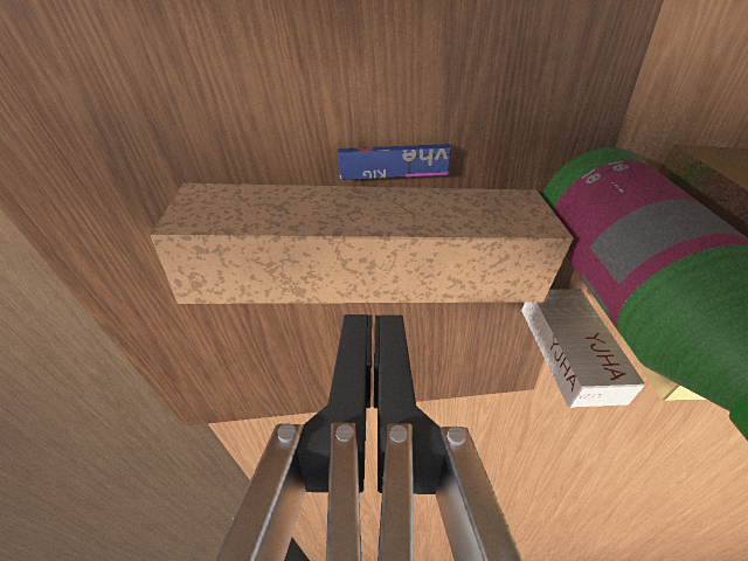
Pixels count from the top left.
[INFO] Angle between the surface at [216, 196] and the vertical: 0 degrees
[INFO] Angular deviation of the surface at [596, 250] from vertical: 0 degrees
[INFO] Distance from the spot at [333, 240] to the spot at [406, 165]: 5.4 centimetres
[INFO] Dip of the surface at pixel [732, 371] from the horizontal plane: 63 degrees
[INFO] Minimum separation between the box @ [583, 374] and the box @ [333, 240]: 3.8 centimetres
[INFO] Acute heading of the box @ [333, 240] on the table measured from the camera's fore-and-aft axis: 83 degrees
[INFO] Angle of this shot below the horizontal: 48 degrees
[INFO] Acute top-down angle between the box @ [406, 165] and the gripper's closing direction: 2 degrees
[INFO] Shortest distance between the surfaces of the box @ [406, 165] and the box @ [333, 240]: 0.6 centimetres
